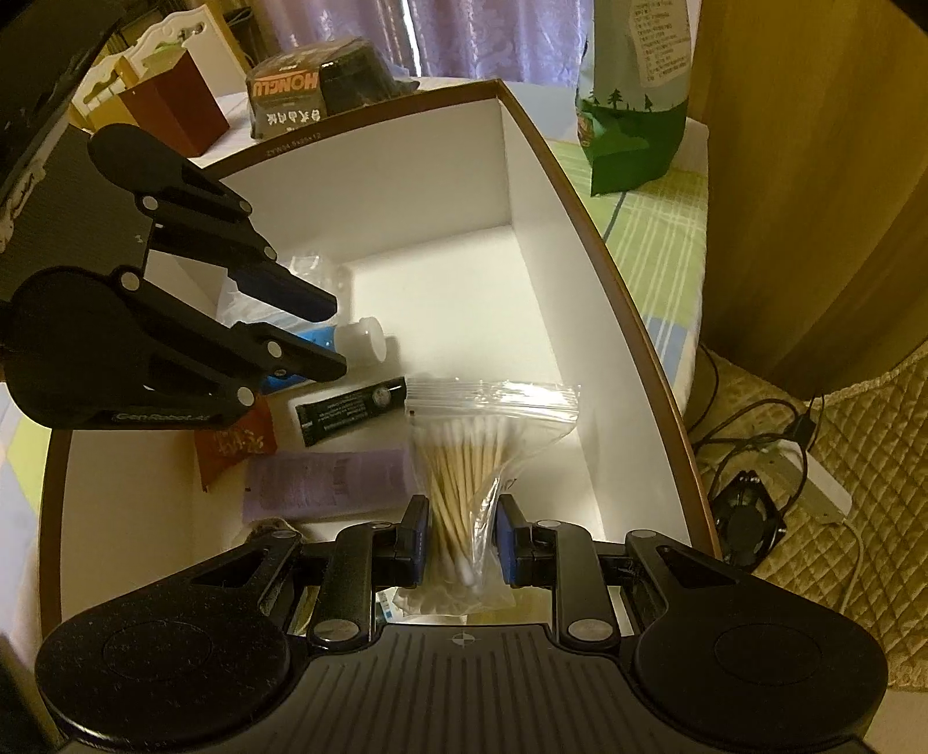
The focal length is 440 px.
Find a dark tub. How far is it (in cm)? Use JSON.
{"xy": [316, 87], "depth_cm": 32.9}
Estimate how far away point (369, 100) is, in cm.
35.3
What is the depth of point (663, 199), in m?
0.291
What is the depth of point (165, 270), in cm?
23.7
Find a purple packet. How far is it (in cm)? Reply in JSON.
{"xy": [331, 485], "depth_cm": 20.7}
